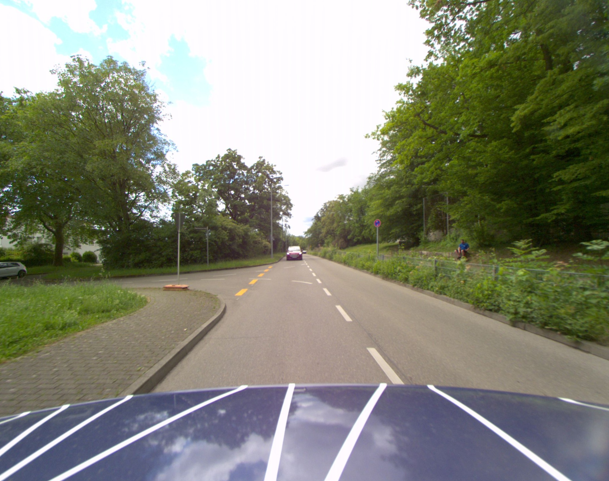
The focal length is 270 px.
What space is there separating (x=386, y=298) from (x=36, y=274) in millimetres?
35130

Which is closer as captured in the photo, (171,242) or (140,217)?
(171,242)

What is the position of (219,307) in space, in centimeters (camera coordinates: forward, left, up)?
(739, 239, -187)

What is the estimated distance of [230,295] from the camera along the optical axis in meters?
10.1

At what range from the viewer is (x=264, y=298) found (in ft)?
30.1

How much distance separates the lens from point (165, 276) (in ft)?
60.2

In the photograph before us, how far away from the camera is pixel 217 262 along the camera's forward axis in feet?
79.1

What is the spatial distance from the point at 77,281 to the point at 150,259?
4865 millimetres

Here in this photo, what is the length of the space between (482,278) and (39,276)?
3440 centimetres

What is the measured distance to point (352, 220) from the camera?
65.3 meters

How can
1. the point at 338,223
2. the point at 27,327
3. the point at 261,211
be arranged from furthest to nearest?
the point at 338,223
the point at 261,211
the point at 27,327

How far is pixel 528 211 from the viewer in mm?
14267

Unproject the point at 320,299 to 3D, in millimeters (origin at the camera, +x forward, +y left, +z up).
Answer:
(8570, -466, -1883)

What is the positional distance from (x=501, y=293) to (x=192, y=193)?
30154 millimetres

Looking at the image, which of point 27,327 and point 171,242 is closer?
point 27,327

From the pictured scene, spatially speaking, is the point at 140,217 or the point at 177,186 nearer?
the point at 140,217

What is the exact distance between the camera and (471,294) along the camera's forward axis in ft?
20.9

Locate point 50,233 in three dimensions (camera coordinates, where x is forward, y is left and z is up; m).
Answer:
(36.57, 36.05, 1.03)

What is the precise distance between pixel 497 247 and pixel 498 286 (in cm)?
1330

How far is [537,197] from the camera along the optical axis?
46.4 ft

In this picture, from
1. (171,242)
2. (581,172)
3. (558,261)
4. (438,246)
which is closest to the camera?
(581,172)

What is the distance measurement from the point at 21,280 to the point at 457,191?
107ft

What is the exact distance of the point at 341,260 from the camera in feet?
75.1
